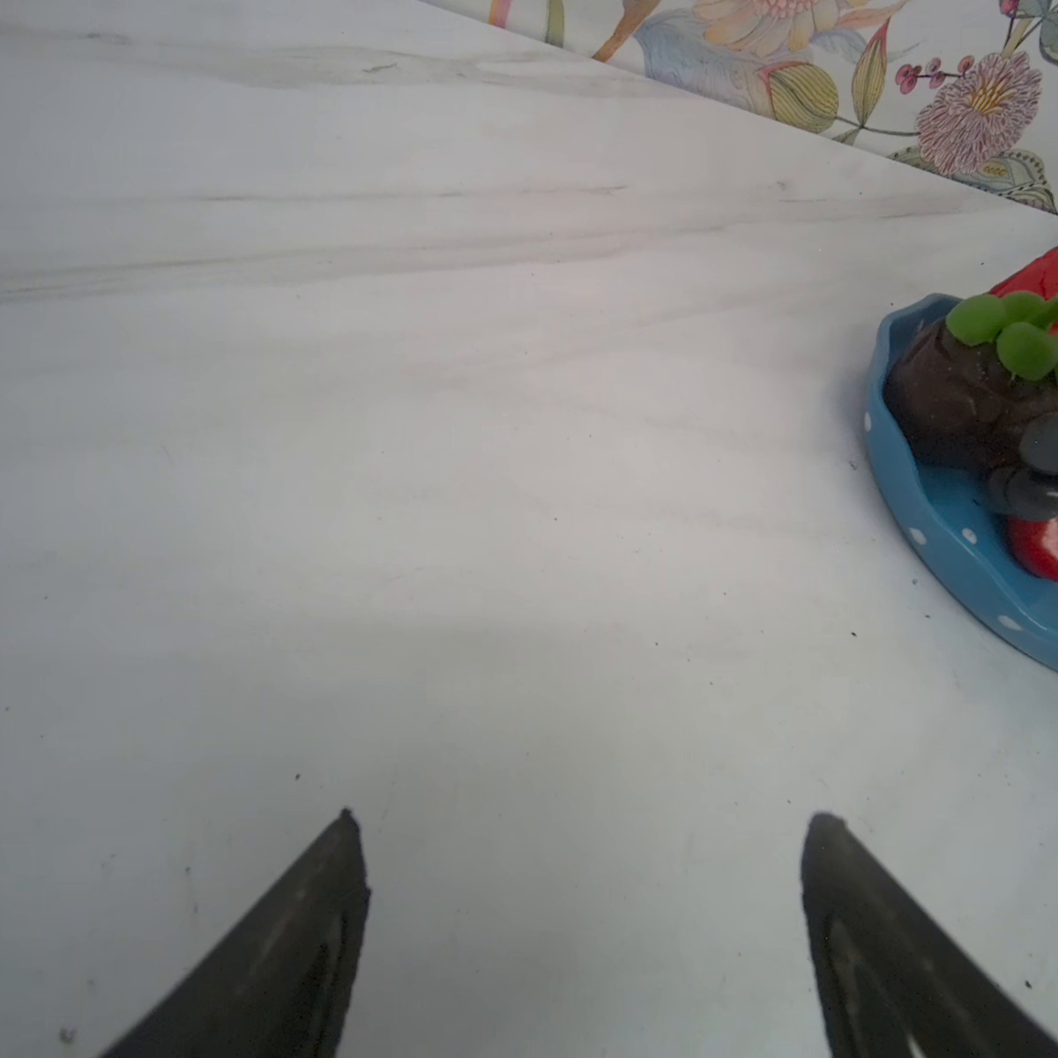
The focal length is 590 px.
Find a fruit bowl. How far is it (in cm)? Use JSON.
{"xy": [1032, 611], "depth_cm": 23.2}
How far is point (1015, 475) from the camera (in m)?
0.219
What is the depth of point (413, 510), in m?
0.186
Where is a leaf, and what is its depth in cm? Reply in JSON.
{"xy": [798, 85], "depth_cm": 43.3}
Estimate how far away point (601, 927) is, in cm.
14.7
